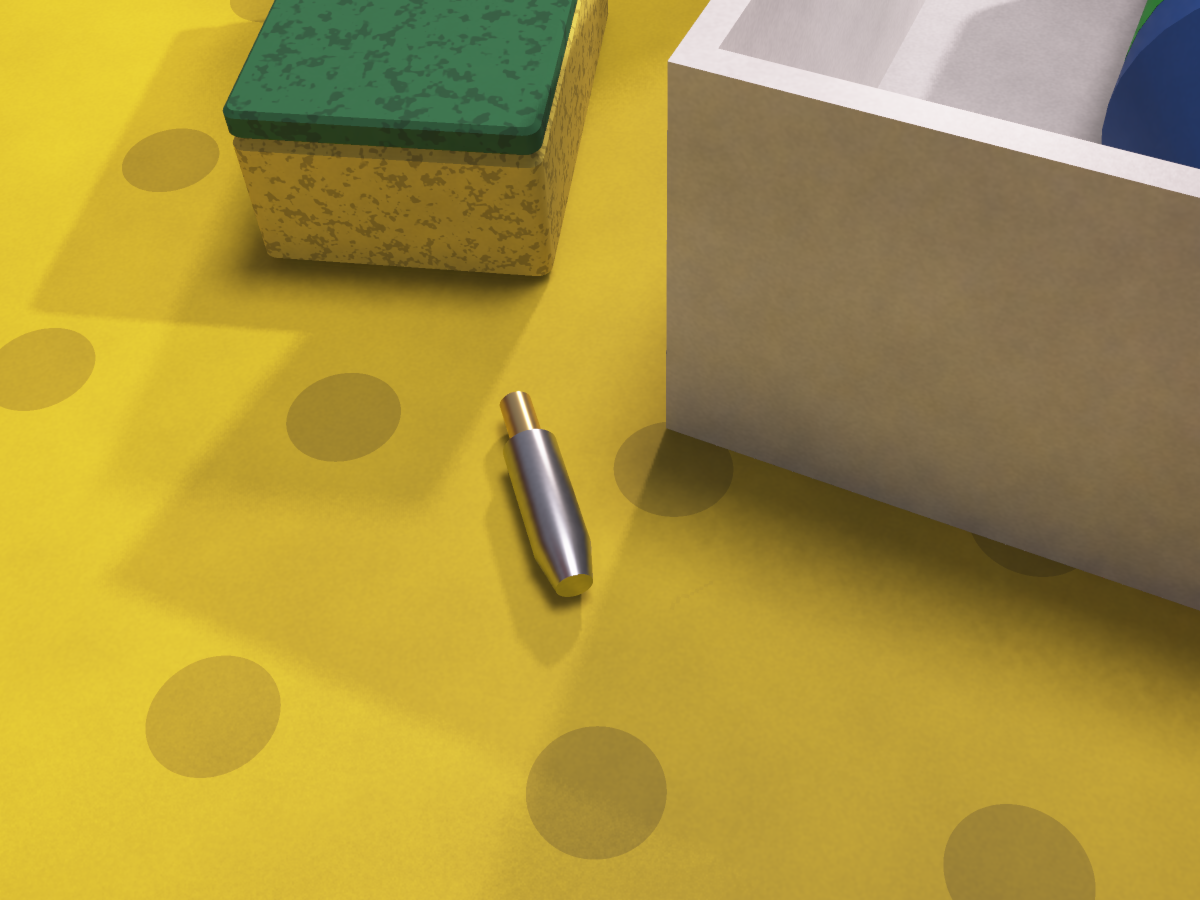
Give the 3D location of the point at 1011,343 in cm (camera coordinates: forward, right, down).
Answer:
(18.3, 5.6, -1.4)

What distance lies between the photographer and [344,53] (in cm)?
24.1

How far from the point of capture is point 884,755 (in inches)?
7.64

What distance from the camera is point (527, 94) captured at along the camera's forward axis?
0.232 metres

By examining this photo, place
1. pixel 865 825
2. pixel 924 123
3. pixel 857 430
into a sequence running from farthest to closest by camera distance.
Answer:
pixel 857 430 → pixel 865 825 → pixel 924 123

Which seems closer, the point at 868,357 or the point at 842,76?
the point at 868,357

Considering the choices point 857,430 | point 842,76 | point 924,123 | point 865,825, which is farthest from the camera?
point 842,76

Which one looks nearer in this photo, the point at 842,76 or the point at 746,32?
the point at 746,32

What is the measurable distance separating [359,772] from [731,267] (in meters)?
0.091

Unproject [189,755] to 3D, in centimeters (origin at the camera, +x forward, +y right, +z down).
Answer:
(19.8, -6.0, 4.5)

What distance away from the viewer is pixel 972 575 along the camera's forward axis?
212mm

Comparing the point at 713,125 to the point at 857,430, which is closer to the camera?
the point at 713,125

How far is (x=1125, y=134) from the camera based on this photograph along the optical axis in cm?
22.2

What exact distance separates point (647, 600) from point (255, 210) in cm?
10.6

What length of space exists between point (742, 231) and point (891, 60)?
0.385 ft

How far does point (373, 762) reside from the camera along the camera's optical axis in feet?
0.643

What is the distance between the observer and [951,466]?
0.207 metres

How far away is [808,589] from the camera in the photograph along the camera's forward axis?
21.1cm

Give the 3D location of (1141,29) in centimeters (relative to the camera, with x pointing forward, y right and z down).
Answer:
(22.7, 9.1, -7.1)

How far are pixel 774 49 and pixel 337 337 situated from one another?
97 mm

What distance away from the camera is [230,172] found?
0.911 ft

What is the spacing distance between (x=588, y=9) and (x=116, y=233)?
0.104m

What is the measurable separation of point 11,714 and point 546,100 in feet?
0.429
